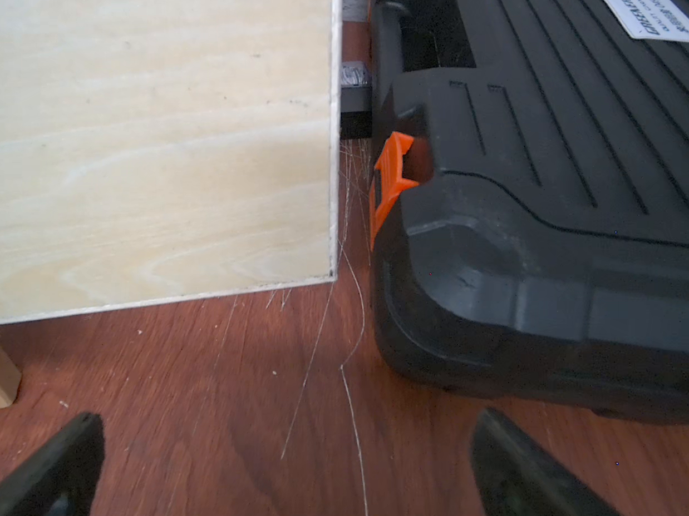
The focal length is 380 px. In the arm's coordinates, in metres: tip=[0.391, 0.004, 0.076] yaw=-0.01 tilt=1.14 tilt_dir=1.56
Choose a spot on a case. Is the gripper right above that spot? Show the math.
Case: pixel (611, 181)
Spot straight below the gripper: (291, 472)
Error right in the image ≈ 0.114 m
Error up in the image ≈ 0.076 m
Image right, in the arm's axes = (cos(yaw), sin(yaw)) = (cos(-0.01), sin(-0.01)) = (1.000, -0.010)
Image up, in the arm's axes = (-sin(yaw), cos(yaw)) = (0.010, 1.000)
Move = error right · image right + error up · image up = 0.114 · (1.000, -0.010) + 0.076 · (0.010, 1.000) = (0.115, 0.075) m
Goal = tip + move = (0.391, 0.004) + (0.115, 0.075) = (0.506, 0.079) m
Distance to move = √(0.115² + 0.075²) = 0.137 m
Lined up (within 0.02 m)? 0.137 ≥ 0.02, so no
